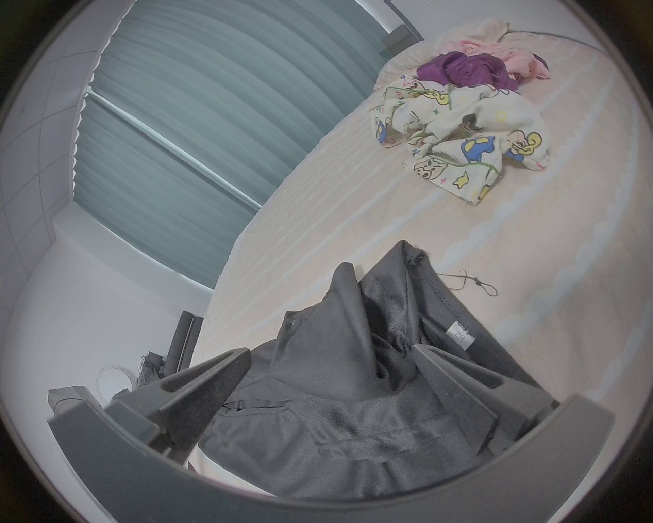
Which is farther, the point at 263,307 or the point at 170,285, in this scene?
the point at 170,285

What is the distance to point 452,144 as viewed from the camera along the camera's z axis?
0.150 meters

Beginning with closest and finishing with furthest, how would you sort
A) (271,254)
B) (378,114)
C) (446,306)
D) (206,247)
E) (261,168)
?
(446,306) < (378,114) < (271,254) < (261,168) < (206,247)

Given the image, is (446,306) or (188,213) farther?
(188,213)

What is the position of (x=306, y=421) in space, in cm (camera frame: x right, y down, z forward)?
(-1.8, 14.7, 12.7)

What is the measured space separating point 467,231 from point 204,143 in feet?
5.681

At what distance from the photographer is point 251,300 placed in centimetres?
43.8

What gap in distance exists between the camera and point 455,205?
0.152 metres

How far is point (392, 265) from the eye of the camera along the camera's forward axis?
0.145m

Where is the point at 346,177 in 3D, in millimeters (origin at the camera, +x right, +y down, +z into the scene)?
(46, -191, 377)

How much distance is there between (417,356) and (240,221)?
6.092 ft

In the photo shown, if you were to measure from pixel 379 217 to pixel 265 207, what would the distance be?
1037 mm

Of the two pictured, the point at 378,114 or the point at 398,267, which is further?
the point at 378,114

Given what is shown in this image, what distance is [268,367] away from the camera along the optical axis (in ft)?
0.725

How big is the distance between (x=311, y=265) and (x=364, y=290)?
151 millimetres

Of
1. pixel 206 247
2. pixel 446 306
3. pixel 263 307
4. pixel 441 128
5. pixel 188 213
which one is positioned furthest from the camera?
pixel 206 247

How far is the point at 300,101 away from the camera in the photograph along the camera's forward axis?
3.285 ft

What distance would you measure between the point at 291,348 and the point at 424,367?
16.0 centimetres

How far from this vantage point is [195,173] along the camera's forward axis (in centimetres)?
123.2

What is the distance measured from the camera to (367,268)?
20.3 cm

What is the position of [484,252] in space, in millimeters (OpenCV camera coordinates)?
(129, -8, 114)

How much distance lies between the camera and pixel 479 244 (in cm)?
11.9

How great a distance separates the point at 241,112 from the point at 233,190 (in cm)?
65.9
